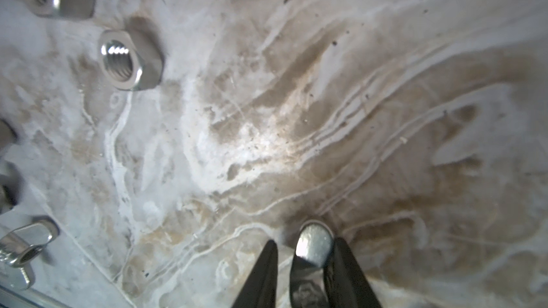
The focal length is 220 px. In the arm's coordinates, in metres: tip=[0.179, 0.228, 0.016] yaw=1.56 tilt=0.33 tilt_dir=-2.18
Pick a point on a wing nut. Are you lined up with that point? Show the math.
Wing nut: pixel (314, 250)
Going straight down, the gripper lands at: (306, 251)
Offset right in the image ~ 0.004 m
Offset up in the image ~ 0.002 m
Image right, in the arm's axes = (cos(yaw), sin(yaw)) = (cos(1.56), sin(1.56)) = (0.011, 1.000)
Image up, in the arm's axes = (-sin(yaw), cos(yaw)) = (-1.000, 0.011)
Move = offset right * image right + offset up * image up = 0.004 * (0.011, 1.000) + 0.002 * (-1.000, 0.011) = (-0.002, 0.004) m
New position = tip + move = (0.179, 0.228) + (-0.002, 0.004) = (0.177, 0.232) m
Distance to move = sqrt((-0.002)**2 + 0.004**2) = 0.004 m
Lined up (within 0.02 m)? 0.004 < 0.02, so yes
